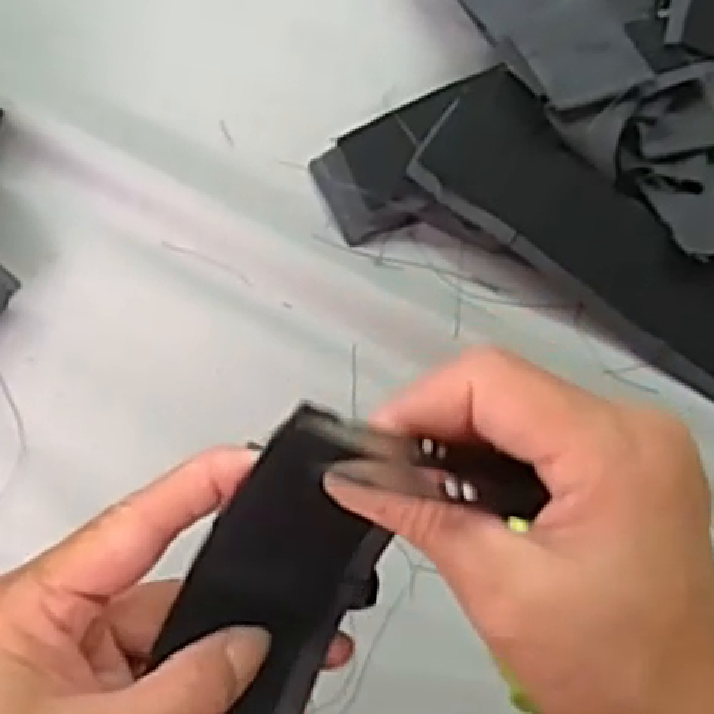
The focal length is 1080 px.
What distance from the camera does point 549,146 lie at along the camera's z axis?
18.55 inches

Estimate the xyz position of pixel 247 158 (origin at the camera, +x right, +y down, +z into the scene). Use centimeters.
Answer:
(-5.1, -9.0, 50.5)

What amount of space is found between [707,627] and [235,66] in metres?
0.369

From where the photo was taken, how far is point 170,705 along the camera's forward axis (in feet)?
0.853

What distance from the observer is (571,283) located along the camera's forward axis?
1.565 ft

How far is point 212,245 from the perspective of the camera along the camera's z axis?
489mm

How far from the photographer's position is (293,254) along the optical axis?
486mm

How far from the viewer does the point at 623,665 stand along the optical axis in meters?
0.237

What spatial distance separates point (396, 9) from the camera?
20.97 inches

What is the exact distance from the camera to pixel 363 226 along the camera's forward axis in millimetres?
487

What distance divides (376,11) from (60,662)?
0.372 metres

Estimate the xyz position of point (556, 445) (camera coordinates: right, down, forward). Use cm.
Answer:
(4.6, 2.1, 24.9)

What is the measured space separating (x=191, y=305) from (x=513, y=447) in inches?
9.94

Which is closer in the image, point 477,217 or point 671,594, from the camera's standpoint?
point 671,594

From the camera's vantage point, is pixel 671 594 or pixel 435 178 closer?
pixel 671 594

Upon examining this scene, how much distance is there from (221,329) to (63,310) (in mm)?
70

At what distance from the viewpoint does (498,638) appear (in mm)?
245

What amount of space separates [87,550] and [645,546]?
0.135 m

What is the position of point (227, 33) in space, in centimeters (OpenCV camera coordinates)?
(-6.3, -15.6, 53.8)

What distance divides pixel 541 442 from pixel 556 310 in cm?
23.9
